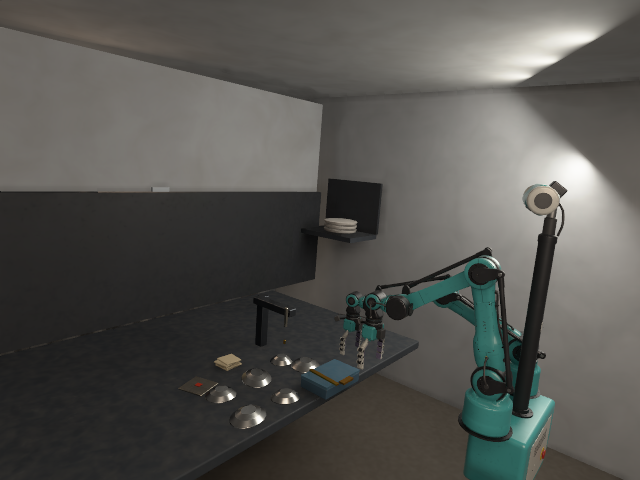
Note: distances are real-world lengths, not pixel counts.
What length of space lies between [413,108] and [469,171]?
0.730 meters

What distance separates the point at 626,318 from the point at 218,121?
10.032ft

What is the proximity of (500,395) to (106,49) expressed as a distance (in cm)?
303.0

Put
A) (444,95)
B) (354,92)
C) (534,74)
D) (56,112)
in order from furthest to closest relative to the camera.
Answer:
(354,92) > (444,95) > (534,74) > (56,112)

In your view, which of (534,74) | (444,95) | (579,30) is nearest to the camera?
(579,30)

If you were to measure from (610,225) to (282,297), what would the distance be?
7.633 feet

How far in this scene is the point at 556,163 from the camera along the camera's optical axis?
9.607ft

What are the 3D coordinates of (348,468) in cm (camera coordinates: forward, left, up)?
(274.6, -18.3, -146.8)

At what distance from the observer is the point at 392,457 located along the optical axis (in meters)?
2.882

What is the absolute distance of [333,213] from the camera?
4145 mm

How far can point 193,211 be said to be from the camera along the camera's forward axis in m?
3.010

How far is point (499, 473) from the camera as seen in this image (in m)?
1.388

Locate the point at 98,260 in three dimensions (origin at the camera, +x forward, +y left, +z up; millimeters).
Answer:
(2565, 1330, -123)

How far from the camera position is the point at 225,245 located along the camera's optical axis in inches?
129.00

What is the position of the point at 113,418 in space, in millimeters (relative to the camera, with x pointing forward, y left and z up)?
(1703, 823, -711)

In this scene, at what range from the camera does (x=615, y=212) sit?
2.737m

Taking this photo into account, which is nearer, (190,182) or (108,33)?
(108,33)

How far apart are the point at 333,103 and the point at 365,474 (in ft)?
10.275

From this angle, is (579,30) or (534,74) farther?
(534,74)

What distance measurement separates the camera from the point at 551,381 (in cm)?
306.7

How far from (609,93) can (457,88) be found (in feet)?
3.226

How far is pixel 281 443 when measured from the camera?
294.1 centimetres

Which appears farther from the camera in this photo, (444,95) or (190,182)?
(444,95)
